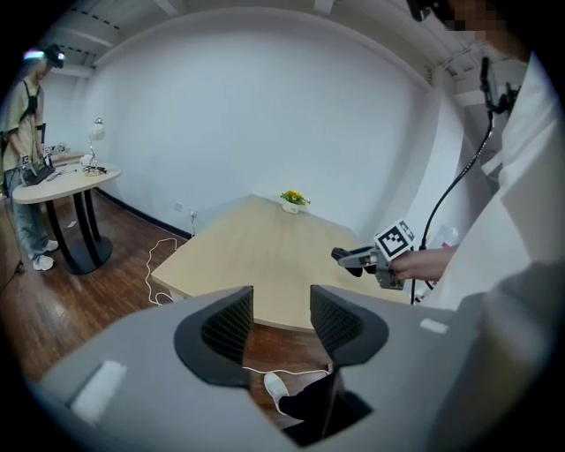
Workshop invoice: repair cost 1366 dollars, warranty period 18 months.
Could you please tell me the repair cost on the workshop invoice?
The repair cost is 1366 dollars.
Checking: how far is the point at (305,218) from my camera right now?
1.041 m.
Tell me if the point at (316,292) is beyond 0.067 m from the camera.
Yes.
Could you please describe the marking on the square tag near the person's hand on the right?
It has a black-and-white pattern of blocky squares, like a fiducial marker.
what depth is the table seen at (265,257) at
0.466 m.
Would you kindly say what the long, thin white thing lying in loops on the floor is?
It is a white cable.
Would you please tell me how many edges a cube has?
A cube has 12 edges.
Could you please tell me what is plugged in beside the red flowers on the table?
The flowers are yellow, not red.
